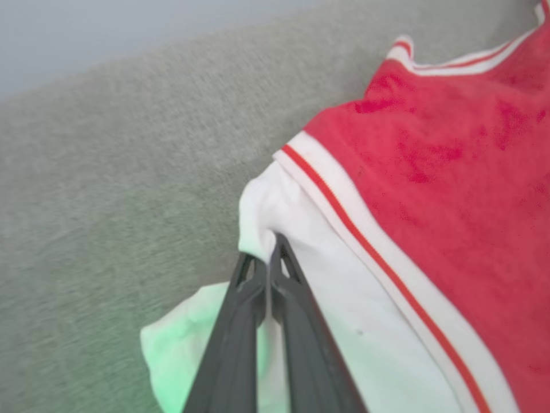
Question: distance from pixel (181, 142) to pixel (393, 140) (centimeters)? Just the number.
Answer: 11.1

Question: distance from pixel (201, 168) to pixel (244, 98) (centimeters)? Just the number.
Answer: 4.9

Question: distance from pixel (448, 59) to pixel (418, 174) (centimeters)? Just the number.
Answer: 10.5

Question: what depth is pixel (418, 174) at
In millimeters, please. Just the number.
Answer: 140

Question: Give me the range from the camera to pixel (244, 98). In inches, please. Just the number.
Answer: 6.5

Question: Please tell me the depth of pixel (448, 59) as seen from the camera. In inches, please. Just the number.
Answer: 7.3

